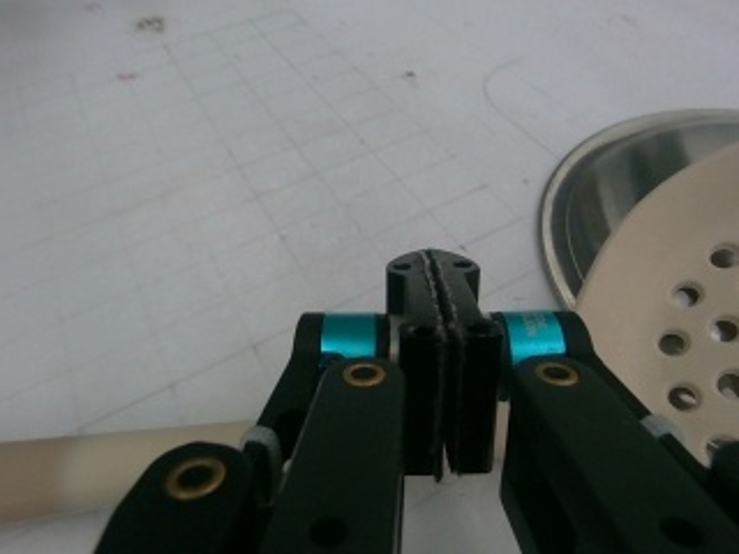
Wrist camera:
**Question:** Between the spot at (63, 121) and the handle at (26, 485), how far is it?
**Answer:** Roughly 16.8 cm

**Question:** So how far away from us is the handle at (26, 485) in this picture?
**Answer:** Roughly 11.2 cm

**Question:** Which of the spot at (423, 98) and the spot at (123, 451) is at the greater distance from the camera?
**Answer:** The spot at (423, 98)

